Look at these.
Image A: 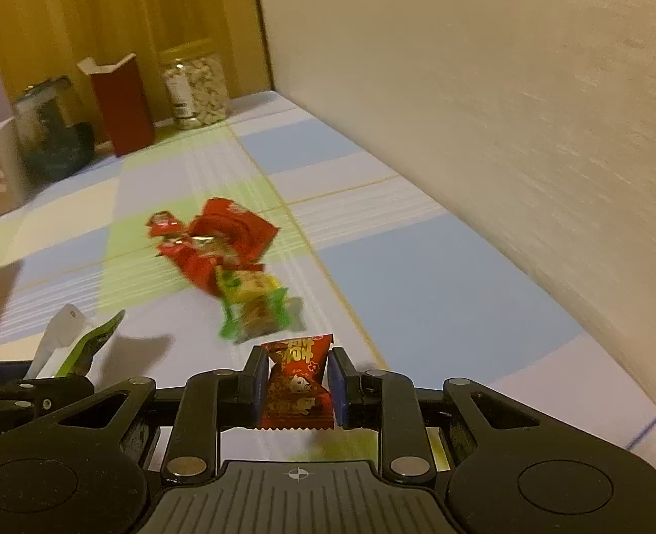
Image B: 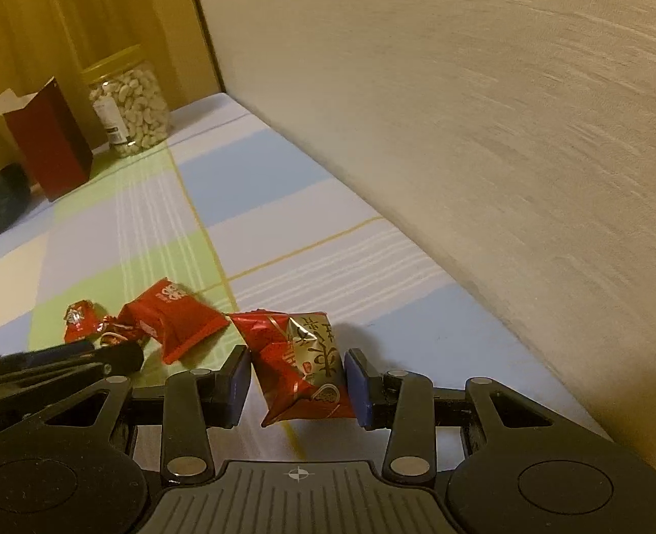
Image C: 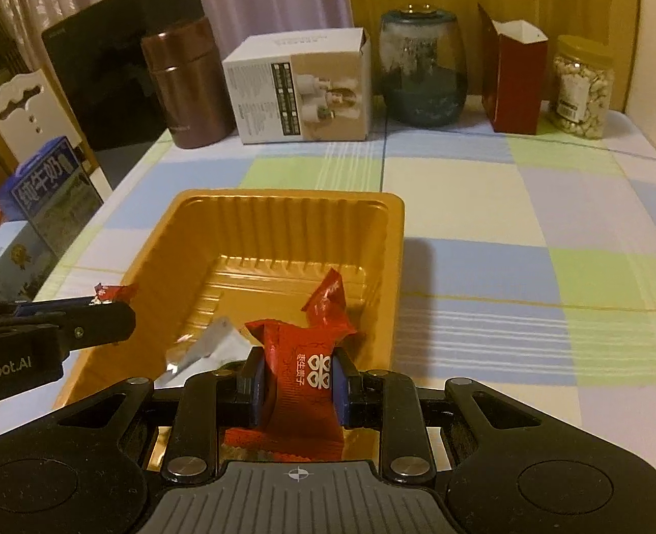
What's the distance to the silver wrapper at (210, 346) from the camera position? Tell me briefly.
Somewhere near 282 mm.

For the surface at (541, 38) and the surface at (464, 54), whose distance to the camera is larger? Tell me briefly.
The surface at (464, 54).

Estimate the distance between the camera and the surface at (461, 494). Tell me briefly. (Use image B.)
I'd estimate 50 mm.

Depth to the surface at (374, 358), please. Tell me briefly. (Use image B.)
Somewhere near 195 mm.

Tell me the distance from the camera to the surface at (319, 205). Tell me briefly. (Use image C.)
Maybe 326 mm.

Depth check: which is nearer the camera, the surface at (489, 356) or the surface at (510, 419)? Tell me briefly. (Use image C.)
The surface at (510, 419) is closer.

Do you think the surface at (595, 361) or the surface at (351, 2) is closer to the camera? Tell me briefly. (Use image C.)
The surface at (595, 361) is nearer the lens.

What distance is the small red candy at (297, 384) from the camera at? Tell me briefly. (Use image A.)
130 mm from the camera.

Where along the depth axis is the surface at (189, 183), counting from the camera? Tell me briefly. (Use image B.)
Roughly 364 mm.

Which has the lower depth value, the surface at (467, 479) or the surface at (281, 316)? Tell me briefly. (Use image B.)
The surface at (467, 479), it seems.

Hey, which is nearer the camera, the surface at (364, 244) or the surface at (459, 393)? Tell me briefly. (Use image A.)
The nearer one is the surface at (459, 393).

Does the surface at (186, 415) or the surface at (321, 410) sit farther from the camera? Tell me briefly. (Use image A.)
The more distant is the surface at (321, 410).

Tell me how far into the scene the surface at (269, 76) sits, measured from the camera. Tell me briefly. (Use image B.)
About 370 mm.

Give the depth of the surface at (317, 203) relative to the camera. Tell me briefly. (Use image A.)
Around 340 mm.

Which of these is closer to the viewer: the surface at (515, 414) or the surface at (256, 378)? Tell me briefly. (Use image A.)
The surface at (515, 414) is the nearer one.

